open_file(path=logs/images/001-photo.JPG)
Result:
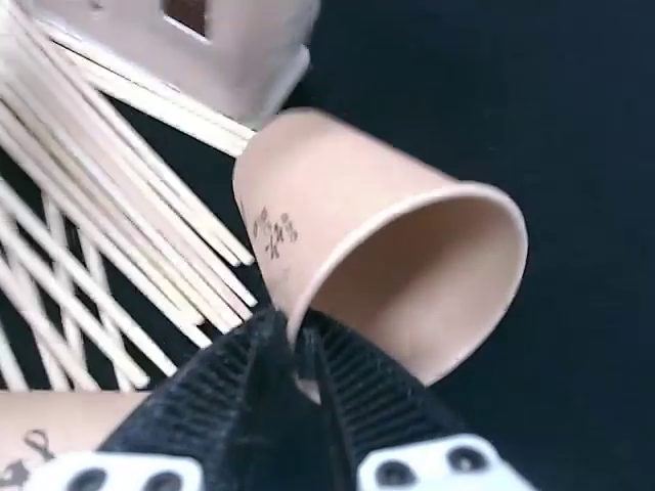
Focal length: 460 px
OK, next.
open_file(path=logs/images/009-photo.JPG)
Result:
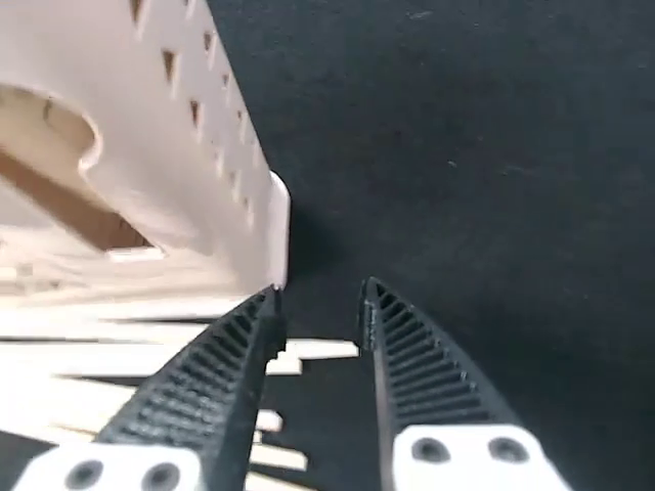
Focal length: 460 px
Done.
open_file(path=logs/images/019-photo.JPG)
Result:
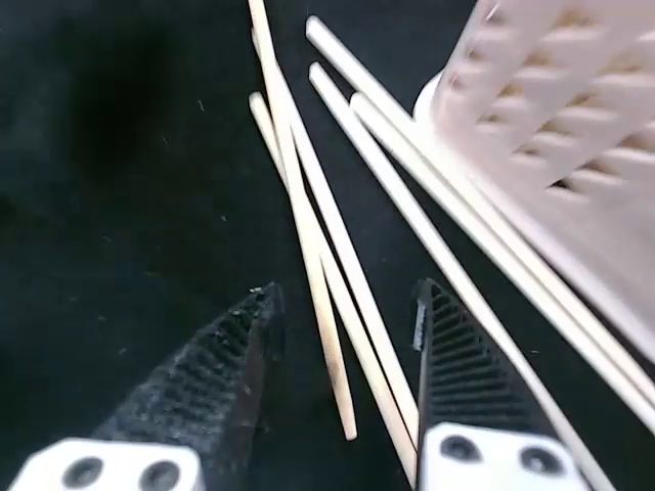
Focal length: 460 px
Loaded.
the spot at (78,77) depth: 7.0 in
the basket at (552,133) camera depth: 5.2 in
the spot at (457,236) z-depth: 6.8 in
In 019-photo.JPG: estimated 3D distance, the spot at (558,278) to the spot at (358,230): 2.9 in
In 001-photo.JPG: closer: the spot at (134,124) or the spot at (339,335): The spot at (339,335)
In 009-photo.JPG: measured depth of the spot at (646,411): 6.1 in
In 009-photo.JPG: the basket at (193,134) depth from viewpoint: 4.8 in
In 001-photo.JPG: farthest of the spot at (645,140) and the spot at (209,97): The spot at (645,140)
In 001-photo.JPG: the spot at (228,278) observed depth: 8.3 in
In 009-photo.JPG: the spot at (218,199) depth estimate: 5.6 in
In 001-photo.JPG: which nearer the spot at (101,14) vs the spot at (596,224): The spot at (101,14)
